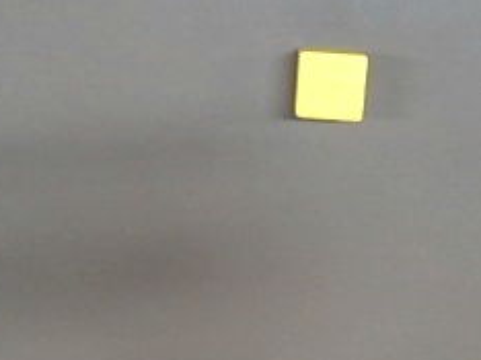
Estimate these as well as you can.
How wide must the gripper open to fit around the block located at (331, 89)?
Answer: 53mm or so.
